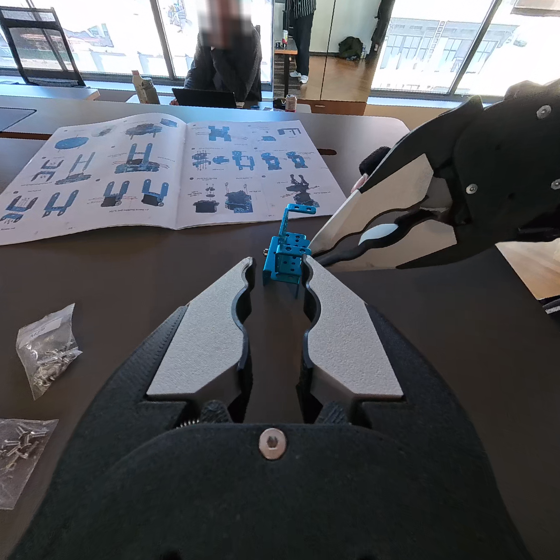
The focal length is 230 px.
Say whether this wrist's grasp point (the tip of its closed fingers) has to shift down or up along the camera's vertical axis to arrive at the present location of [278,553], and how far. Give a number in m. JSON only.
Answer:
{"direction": "down", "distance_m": 0.058}

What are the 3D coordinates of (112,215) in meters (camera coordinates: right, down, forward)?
(-0.177, -0.068, 0.249)

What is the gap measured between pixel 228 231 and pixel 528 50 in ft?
14.28

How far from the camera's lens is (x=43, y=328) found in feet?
0.56

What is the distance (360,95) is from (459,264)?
287.7 centimetres

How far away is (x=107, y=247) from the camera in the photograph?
0.776 feet

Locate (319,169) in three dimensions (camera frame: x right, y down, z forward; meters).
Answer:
(0.059, -0.162, 0.346)

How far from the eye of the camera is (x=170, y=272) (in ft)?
0.72

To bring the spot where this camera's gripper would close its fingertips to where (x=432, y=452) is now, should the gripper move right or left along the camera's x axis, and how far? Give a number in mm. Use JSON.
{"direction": "right", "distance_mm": 34}

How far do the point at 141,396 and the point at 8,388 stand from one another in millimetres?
176

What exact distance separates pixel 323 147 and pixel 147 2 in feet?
11.40

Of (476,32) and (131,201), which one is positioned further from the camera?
(476,32)

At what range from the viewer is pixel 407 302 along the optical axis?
21.2 centimetres

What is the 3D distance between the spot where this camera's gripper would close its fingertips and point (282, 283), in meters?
0.07

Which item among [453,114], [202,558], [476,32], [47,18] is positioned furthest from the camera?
[476,32]

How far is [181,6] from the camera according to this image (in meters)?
2.35

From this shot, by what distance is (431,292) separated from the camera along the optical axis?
22.0 centimetres

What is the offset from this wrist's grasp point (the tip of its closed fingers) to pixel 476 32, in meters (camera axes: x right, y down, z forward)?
(2.072, -2.603, 2.329)

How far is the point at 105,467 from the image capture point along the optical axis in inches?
1.98

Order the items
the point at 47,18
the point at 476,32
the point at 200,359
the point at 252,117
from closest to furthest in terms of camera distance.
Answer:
1. the point at 200,359
2. the point at 252,117
3. the point at 47,18
4. the point at 476,32

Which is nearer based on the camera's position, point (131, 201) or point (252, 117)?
point (131, 201)

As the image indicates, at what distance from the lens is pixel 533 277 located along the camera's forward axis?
1.61 m

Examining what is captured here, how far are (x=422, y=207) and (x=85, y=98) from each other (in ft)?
7.18

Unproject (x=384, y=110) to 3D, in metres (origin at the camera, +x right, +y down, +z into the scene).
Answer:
(1.224, -1.989, 2.751)

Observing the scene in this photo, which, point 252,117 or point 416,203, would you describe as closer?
point 416,203

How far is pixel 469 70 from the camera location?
8.896ft

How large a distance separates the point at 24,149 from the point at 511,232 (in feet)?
1.90
